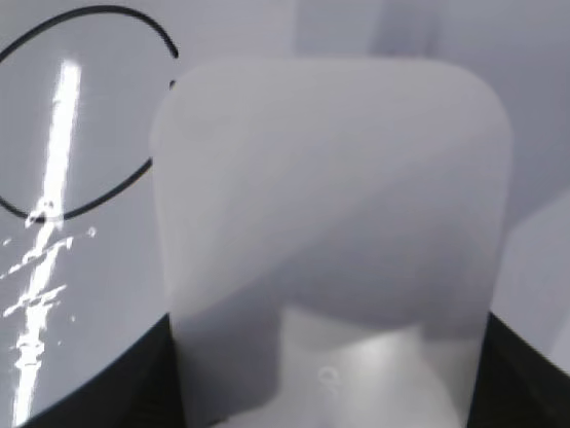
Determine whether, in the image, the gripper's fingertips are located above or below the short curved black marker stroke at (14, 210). below
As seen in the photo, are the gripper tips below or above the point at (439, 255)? below
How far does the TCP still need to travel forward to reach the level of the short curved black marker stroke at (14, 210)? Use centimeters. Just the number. 6.8
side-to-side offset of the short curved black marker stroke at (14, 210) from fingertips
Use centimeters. left 10.8
